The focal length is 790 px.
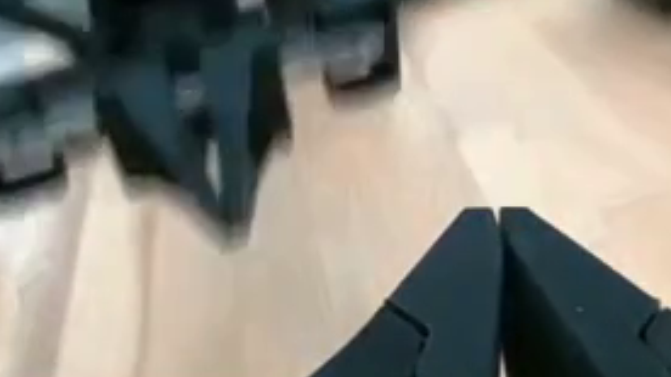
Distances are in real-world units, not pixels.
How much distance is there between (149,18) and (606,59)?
307 mm

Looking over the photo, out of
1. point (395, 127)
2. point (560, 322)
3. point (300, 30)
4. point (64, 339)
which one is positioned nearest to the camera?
point (560, 322)

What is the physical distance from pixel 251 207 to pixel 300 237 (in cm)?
16.2

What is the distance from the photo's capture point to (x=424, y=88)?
1.762ft

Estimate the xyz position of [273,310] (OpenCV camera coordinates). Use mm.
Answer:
(-30, 60, 409)

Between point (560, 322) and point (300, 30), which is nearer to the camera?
point (560, 322)

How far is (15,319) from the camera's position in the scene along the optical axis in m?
0.467

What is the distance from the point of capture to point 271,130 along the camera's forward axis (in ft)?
1.052

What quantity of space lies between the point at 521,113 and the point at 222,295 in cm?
20.7

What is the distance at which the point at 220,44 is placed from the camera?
12.60 inches

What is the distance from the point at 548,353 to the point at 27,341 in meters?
0.419

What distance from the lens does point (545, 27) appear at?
21.79 inches

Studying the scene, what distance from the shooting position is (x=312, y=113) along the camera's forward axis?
1.822ft

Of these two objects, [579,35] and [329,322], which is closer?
[329,322]

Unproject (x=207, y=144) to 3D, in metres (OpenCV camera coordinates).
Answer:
(-0.048, -0.017, 0.306)

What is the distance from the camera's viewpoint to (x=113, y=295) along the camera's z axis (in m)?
0.458

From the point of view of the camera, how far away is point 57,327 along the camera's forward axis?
450 mm

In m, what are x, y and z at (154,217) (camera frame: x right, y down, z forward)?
(-0.111, 0.017, 0.509)

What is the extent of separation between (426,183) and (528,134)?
0.068 metres

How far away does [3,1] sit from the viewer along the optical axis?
1.985ft

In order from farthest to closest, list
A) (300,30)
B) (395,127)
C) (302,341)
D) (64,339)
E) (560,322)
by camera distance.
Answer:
(395,127)
(64,339)
(302,341)
(300,30)
(560,322)

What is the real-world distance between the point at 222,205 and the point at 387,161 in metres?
0.216
